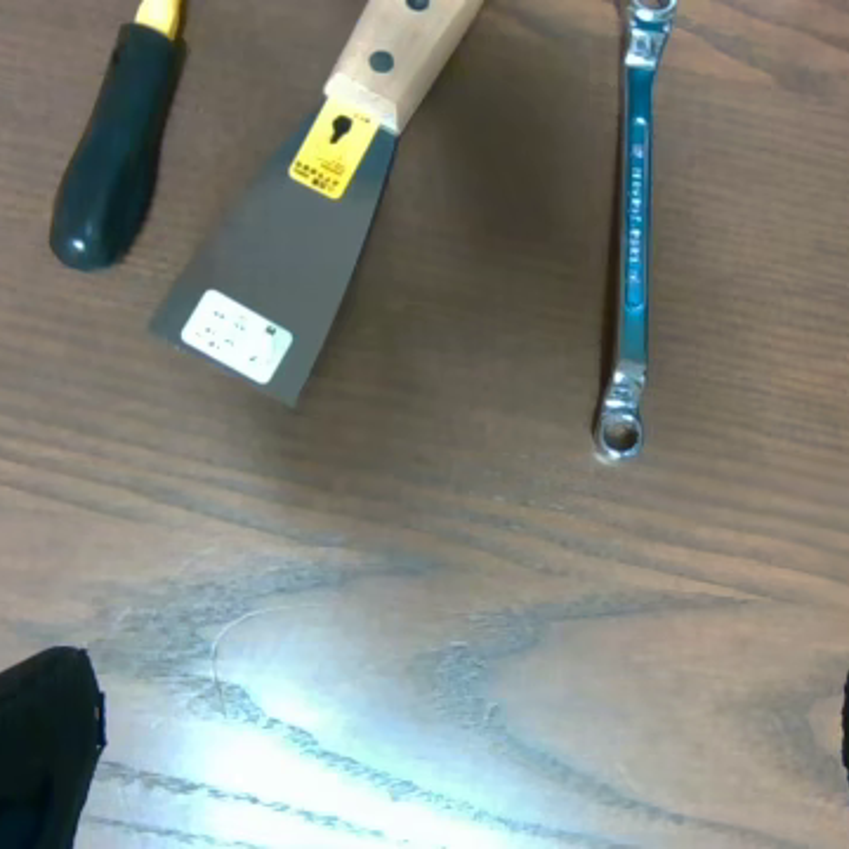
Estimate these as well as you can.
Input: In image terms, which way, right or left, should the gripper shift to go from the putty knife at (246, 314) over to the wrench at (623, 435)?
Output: right
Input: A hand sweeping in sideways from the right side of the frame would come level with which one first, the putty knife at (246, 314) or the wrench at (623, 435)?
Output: the wrench
